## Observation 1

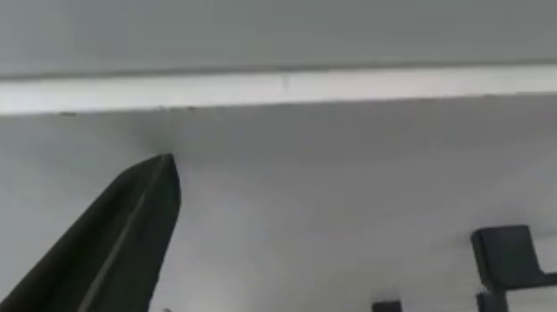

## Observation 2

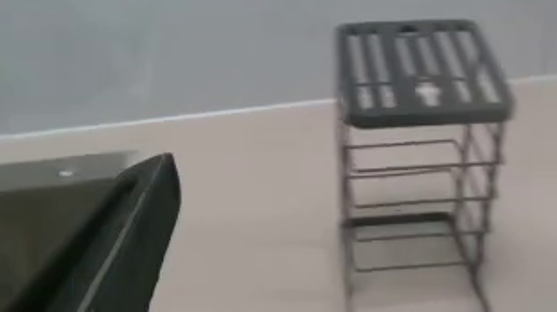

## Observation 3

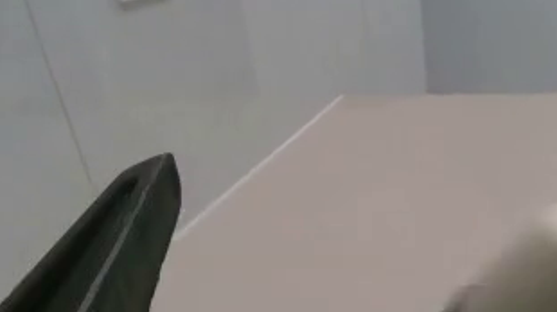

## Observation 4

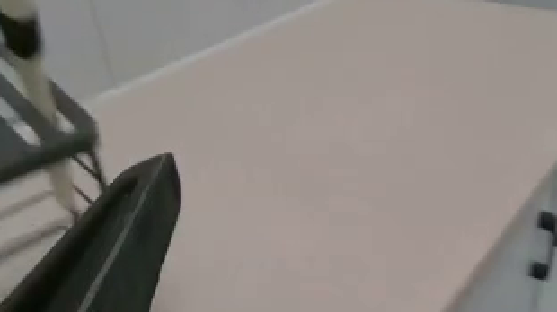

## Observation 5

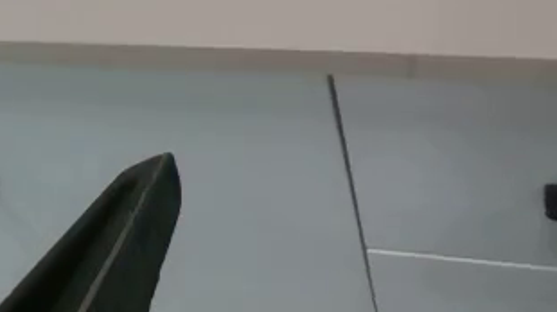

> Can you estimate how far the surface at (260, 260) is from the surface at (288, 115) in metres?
~0.209 metres
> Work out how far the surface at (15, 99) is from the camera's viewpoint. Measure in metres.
~0.397 metres
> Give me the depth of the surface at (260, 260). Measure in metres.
~0.517 metres
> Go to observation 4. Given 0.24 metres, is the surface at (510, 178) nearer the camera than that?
nope
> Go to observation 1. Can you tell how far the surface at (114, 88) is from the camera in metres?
~0.129 metres
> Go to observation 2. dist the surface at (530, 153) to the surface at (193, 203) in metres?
~0.394 metres
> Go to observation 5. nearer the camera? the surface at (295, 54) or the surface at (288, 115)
the surface at (295, 54)
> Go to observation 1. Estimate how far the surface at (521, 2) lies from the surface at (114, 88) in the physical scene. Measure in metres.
~0.088 metres
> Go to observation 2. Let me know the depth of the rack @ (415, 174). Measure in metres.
~0.646 metres
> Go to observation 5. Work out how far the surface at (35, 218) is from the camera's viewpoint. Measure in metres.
~0.544 metres
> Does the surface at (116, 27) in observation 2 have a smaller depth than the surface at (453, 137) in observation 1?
nope
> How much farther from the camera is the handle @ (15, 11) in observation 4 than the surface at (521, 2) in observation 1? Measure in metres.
0.184 metres
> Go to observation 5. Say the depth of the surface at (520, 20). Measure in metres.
~0.266 metres
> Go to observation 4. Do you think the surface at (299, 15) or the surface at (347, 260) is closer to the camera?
the surface at (347, 260)
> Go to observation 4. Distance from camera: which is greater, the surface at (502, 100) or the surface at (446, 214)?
the surface at (502, 100)
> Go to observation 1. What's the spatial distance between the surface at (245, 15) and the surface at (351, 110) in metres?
~0.031 metres
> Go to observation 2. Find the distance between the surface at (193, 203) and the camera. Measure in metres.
~0.625 metres
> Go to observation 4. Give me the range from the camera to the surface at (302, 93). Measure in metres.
~0.788 metres
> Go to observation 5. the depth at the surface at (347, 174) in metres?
~0.381 metres
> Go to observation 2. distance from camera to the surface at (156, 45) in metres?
~0.763 metres
